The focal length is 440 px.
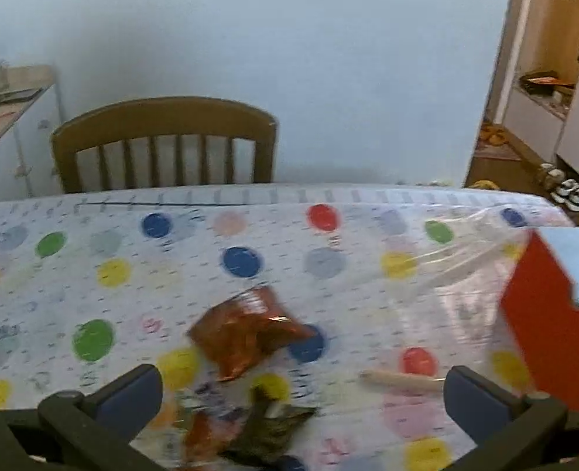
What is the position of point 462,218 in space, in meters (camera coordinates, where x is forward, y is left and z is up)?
(0.583, -0.242, 0.027)

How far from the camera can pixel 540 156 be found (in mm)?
2490

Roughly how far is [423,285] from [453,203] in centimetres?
19.8

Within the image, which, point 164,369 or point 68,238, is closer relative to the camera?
point 164,369

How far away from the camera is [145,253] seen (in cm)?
48.3

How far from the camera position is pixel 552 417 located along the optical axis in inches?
2.93

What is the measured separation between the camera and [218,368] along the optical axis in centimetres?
33.1

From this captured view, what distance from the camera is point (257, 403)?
0.317 metres

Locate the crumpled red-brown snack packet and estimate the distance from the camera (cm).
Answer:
[247, 330], 34.5 cm

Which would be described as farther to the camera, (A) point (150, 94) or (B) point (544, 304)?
(A) point (150, 94)

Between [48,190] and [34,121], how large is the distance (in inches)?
7.08

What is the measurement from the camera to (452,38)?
3.695 ft

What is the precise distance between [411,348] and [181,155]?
652 millimetres

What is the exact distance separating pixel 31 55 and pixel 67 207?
74.7cm

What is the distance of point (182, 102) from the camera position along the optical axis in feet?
2.626

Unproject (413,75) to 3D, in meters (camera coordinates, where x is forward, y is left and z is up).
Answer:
(1.187, -0.356, 0.473)

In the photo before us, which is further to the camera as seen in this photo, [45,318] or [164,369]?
[45,318]

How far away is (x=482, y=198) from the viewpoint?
63.3cm
